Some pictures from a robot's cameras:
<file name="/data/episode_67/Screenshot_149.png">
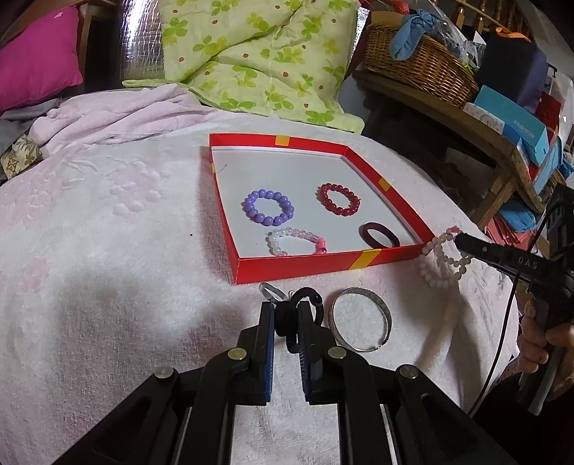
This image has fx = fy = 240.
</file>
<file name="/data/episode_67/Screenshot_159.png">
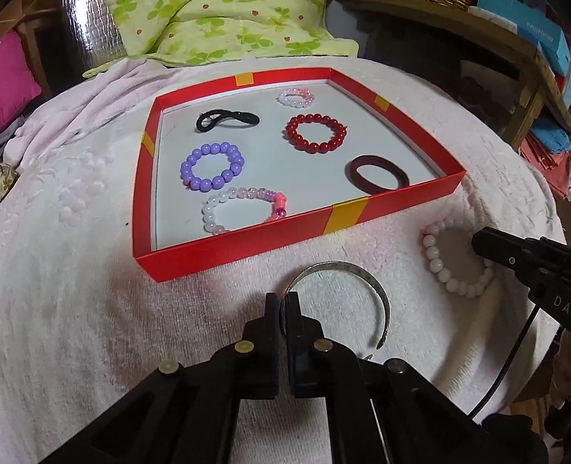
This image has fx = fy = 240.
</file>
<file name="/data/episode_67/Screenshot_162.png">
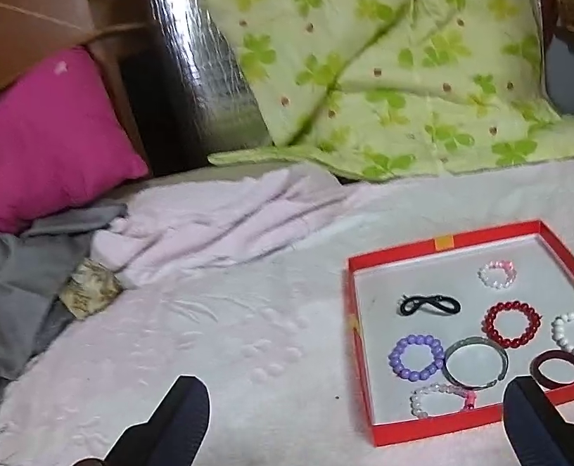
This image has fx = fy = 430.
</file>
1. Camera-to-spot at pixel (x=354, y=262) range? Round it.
Roughly 21 inches.
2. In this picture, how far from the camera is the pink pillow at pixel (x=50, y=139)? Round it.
The pink pillow at pixel (x=50, y=139) sits about 31 inches away.
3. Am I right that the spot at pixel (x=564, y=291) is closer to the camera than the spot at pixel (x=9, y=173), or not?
Yes.
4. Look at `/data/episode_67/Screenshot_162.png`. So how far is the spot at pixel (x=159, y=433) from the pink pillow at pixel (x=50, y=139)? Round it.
About 35 inches.
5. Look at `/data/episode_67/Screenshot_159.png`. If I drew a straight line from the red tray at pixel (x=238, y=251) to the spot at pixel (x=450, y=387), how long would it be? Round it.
Somewhere around 6 inches.
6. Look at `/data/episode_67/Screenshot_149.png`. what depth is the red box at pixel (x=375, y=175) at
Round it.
It's roughly 15 inches from the lens.
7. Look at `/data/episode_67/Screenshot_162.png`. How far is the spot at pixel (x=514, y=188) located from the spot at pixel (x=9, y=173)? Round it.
I get 38 inches.
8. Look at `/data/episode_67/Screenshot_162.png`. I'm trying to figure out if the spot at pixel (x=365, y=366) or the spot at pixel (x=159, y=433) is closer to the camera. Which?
The spot at pixel (x=159, y=433) is closer to the camera.
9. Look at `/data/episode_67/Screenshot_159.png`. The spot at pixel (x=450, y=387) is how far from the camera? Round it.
Depth: 4 inches.
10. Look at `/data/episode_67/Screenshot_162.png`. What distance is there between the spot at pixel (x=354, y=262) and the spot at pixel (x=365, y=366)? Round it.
About 7 inches, straight-line.
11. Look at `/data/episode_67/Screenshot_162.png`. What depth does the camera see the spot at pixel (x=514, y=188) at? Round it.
I'd estimate 26 inches.
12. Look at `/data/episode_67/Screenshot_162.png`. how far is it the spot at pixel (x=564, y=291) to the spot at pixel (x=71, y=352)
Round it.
Somewhere around 27 inches.
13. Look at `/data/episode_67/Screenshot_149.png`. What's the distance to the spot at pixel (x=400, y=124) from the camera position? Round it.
Depth: 42 inches.
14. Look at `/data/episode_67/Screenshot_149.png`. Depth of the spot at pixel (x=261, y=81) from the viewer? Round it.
Maybe 27 inches.
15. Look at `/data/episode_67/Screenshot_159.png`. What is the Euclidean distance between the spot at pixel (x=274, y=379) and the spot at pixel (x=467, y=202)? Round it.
About 9 inches apart.
